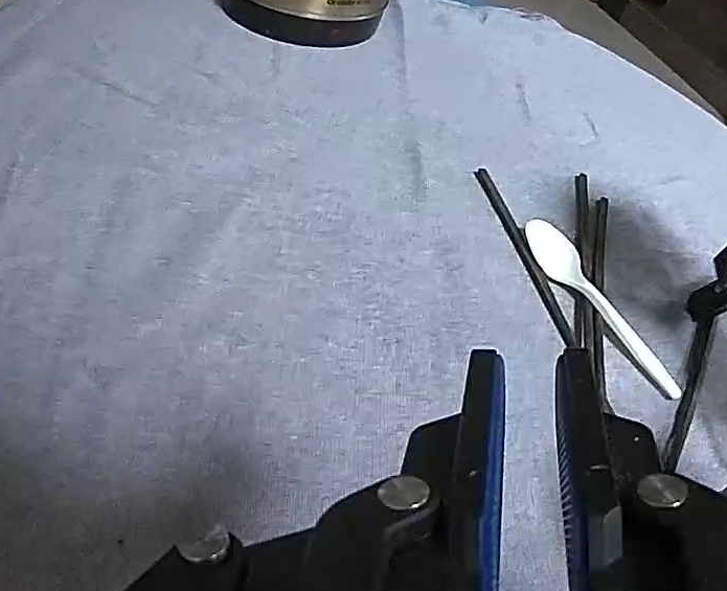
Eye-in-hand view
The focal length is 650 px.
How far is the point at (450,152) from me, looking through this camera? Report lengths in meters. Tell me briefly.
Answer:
It's about 0.466 m away.
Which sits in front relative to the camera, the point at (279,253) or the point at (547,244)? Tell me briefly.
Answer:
I'd say the point at (279,253).
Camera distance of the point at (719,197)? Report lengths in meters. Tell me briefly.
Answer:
0.529 m.
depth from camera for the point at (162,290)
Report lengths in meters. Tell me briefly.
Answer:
It's roughly 0.319 m from the lens.
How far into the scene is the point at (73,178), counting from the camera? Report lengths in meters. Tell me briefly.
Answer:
It's 0.354 m away.
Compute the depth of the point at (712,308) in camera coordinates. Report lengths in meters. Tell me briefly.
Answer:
Approximately 0.381 m.
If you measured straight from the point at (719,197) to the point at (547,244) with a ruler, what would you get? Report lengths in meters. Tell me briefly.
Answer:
Roughly 0.246 m in a straight line.
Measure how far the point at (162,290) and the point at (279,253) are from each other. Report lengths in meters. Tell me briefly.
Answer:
Around 0.071 m.
